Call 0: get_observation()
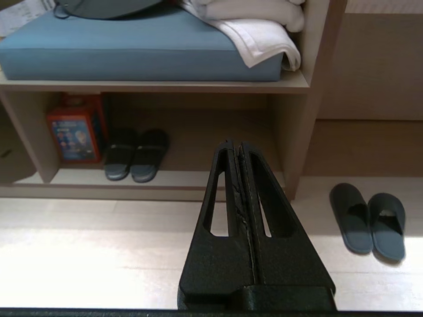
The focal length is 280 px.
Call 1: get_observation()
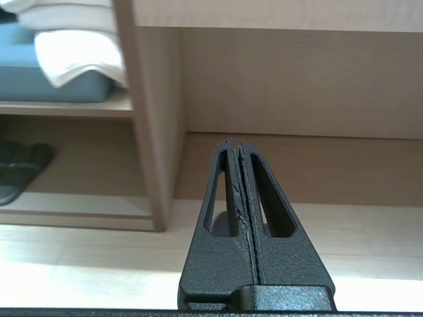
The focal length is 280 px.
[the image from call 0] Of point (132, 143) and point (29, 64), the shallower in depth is point (29, 64).
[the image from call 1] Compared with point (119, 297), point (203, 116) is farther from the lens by 469 mm.
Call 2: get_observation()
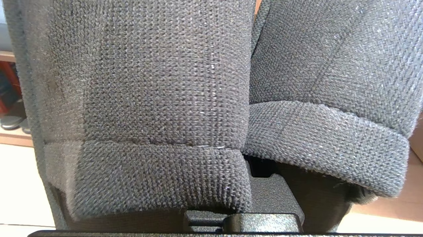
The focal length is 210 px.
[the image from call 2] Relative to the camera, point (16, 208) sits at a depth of 708 mm.
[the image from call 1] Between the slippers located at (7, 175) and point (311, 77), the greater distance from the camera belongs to point (311, 77).
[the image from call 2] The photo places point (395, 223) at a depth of 747 mm.
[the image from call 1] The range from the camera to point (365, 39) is 961 mm.
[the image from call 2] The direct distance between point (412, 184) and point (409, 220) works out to 184 mm.
